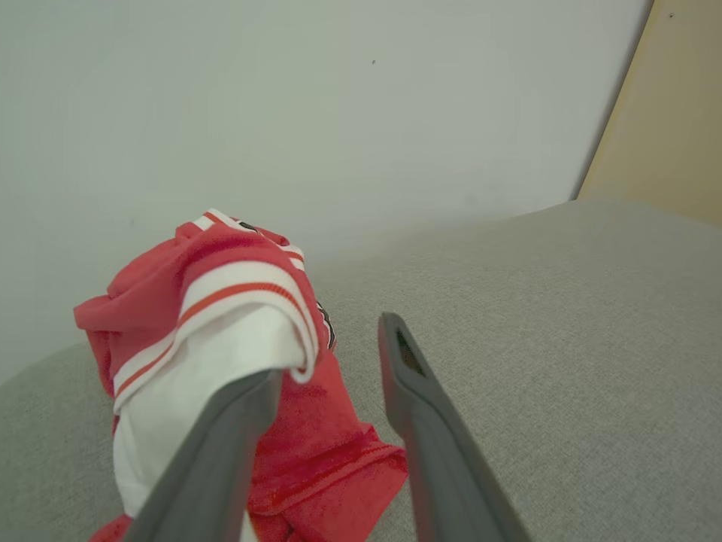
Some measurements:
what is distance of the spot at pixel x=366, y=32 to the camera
I'd estimate 20.6 inches.

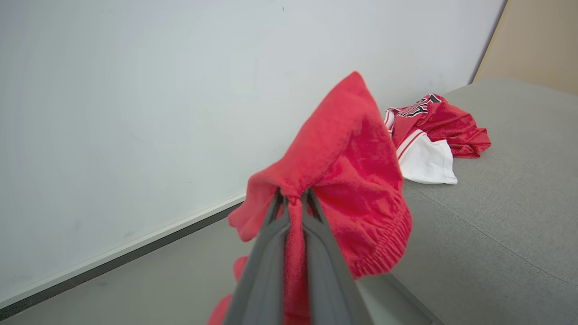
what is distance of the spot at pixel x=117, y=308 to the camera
I'd estimate 21.7 inches.

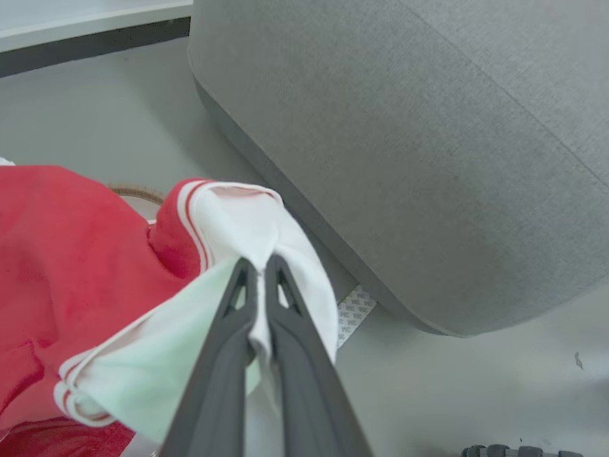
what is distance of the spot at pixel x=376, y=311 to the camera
I'd estimate 21.4 inches.

